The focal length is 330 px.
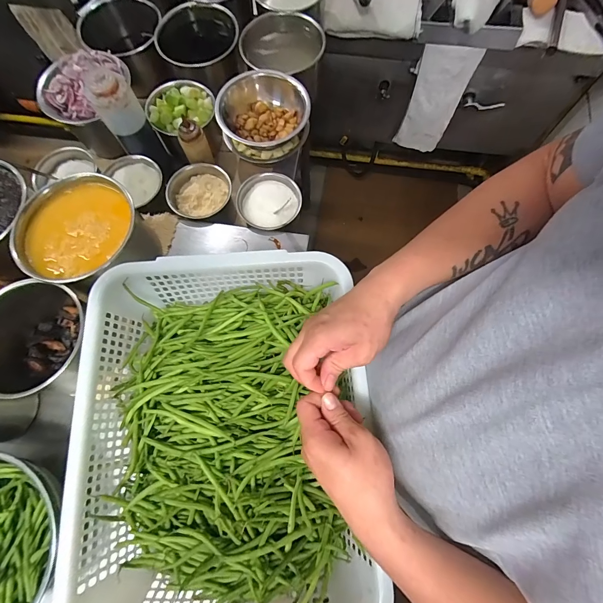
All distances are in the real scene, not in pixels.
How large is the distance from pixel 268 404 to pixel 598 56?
111.5 centimetres

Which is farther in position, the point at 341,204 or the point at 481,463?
the point at 341,204

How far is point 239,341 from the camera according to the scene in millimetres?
461

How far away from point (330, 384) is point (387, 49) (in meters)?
0.944

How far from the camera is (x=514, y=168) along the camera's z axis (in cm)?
34.7

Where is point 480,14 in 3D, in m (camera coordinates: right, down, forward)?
(0.406, -0.652, 0.753)

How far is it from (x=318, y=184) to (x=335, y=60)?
25.58 inches

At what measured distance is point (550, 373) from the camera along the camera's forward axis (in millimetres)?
194

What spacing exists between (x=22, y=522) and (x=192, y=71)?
80.3 cm

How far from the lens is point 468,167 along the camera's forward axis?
1.426m

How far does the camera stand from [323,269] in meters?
0.459

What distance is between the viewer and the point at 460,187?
1.495 metres

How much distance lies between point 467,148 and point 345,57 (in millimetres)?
553

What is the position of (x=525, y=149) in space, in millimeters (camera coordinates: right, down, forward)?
(785, -533, 1162)

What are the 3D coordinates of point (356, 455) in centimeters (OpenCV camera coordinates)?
(5.0, 14.0, 30.1)

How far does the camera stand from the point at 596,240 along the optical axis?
194 millimetres

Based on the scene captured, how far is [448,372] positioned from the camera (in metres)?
0.275

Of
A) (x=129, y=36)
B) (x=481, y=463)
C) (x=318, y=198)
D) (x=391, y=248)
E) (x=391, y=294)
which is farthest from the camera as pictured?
(x=318, y=198)

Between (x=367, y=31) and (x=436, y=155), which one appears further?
(x=436, y=155)

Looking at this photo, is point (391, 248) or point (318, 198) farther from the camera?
point (318, 198)

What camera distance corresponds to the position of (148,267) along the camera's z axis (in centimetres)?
44.5

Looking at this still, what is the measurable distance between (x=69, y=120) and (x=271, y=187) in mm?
399

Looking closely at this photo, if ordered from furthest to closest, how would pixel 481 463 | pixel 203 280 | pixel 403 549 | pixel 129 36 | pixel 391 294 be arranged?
pixel 129 36 > pixel 203 280 > pixel 391 294 > pixel 403 549 > pixel 481 463
